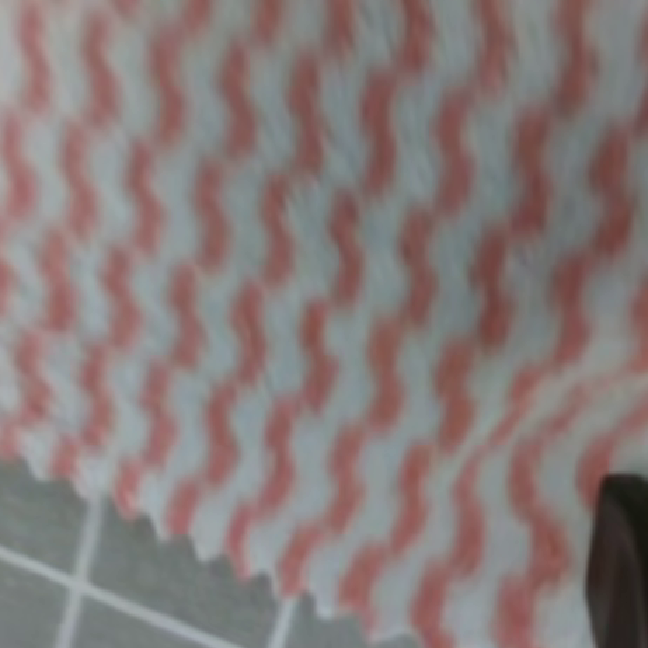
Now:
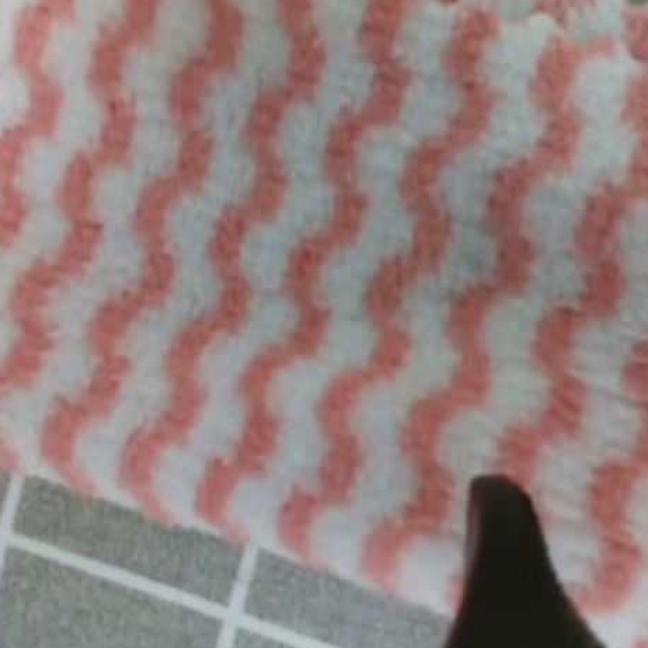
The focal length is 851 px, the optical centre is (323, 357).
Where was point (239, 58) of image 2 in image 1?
out of view
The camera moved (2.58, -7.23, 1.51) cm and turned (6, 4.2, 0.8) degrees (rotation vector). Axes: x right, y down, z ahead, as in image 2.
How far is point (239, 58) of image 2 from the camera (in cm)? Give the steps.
Same point in image 1: out of view, so can't triangulate
Depth ≈ 16.2 cm
